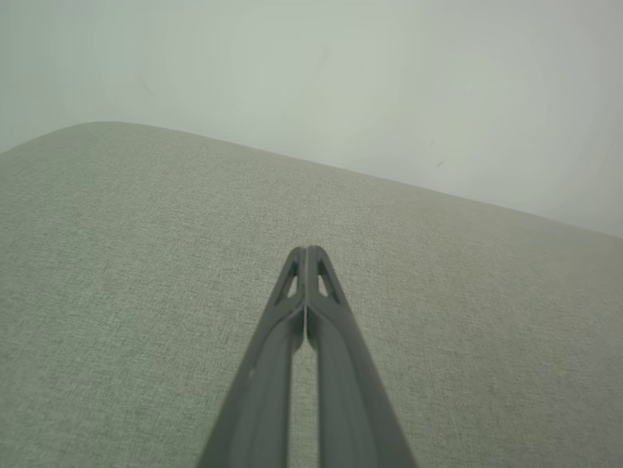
Prompt: Please tell me the depth of the surface at (174, 404) as seen from the camera. Measure in m. Digits only.
Response: 0.161

Prompt: Please tell me the depth of the surface at (86, 220) as seen from the camera. Measure in m. Digits only.
Response: 0.250

Prompt: Please tell me the depth of the surface at (201, 358) as seen from the camera. Measure in m. Digits only.
Response: 0.182

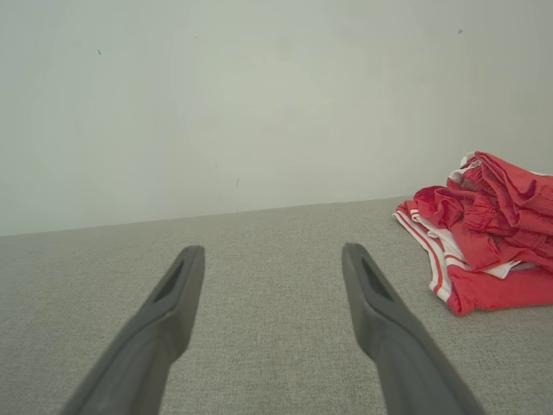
Prompt: Please tell me the depth of the surface at (247, 67) as seen from the camera. Measure in m. Digits only.
Response: 0.601

Prompt: Please tell me the depth of the surface at (282, 178) as seen from the camera. Measure in m. Digits only.
Response: 0.659

Prompt: Please tell me the depth of the surface at (282, 185) as seen from the camera. Measure in m. Digits only.
Response: 0.662

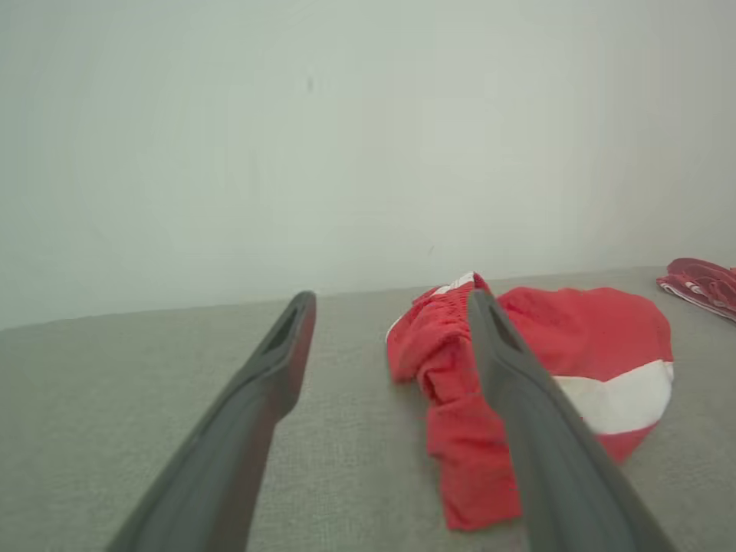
Prompt: Please tell me the depth of the surface at (360, 282) as seen from the camera. Measure in m. Digits only.
Response: 0.642

Prompt: Please tell me the depth of the surface at (732, 318) as seen from the camera. Measure in m. Digits only.
Response: 0.379

Prompt: Please tell me the depth of the surface at (27, 378) as seen from the camera. Measure in m. Digits only.
Response: 0.316

